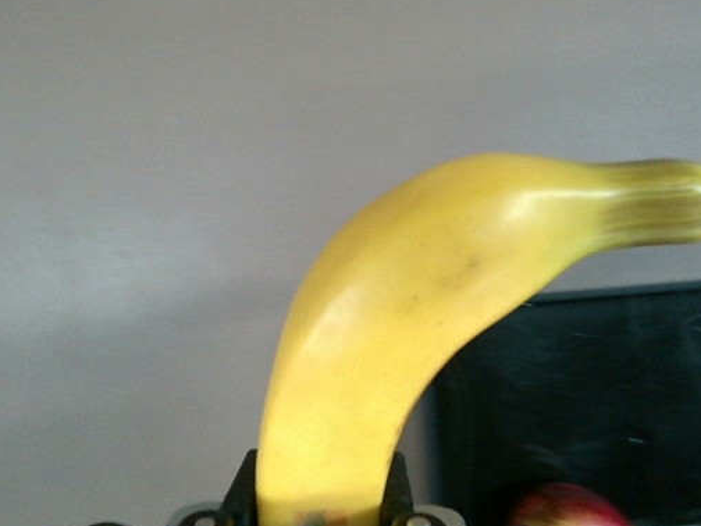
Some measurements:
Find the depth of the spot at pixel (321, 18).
Close to 36.7 cm.
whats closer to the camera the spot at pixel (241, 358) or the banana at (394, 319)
The banana at (394, 319) is nearer the lens.
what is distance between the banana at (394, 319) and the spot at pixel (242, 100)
That's roughly 29.5 cm.
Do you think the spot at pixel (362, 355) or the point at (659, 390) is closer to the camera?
The spot at pixel (362, 355) is closest.
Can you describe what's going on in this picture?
A yellow banana is held up close to the camera, apparently between the dark jaws of a gripper at the bottom edge. Behind it is a plain grey surface, with a black panel or tray at the lower right. The top of a red, rounded fruit that looks like an apple peeks in at the bottom.
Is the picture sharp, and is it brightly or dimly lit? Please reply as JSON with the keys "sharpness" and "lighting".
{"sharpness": "slightly soft and grainy", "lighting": "fairly dim, with some glossy highlights"}
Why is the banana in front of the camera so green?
It isn't green; the banana is mostly yellow.
